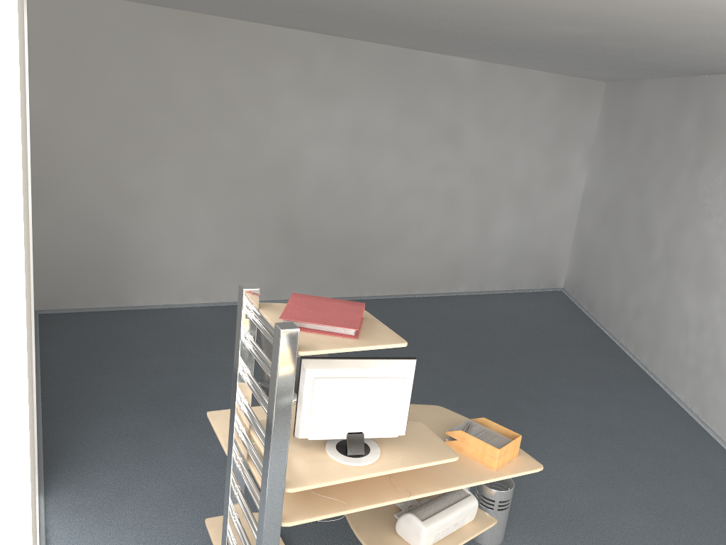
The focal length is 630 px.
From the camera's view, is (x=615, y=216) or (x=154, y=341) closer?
(x=154, y=341)

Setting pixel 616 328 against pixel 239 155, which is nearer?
pixel 239 155

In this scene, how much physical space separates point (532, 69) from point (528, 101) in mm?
398

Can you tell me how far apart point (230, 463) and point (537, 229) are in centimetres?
684

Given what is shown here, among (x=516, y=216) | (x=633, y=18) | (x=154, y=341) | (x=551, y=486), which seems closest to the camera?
(x=633, y=18)

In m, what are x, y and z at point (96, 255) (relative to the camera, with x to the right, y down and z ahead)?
(-2.66, -0.17, 6.27)

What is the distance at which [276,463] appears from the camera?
241 cm

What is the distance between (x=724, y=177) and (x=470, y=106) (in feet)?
10.1

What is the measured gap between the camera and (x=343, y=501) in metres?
2.69

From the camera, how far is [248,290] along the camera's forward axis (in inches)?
105

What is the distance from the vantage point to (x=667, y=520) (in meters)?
4.08

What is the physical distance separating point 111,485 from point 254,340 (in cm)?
181

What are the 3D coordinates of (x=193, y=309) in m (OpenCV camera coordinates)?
(-1.83, 0.39, 6.79)

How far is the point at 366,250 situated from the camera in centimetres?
767

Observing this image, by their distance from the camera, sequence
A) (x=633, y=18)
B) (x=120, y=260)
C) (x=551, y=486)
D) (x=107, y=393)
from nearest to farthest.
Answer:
(x=633, y=18) → (x=551, y=486) → (x=107, y=393) → (x=120, y=260)

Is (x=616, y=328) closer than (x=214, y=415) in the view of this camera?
No

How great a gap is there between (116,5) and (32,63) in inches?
35.9

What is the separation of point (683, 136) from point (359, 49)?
350 centimetres

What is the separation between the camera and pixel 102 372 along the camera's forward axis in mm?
5130

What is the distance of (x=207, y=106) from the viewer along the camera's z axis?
6.34 m

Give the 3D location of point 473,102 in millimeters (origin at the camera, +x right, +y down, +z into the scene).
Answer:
(1367, -2092, 7748)

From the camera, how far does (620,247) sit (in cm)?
760

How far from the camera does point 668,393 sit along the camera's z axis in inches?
240
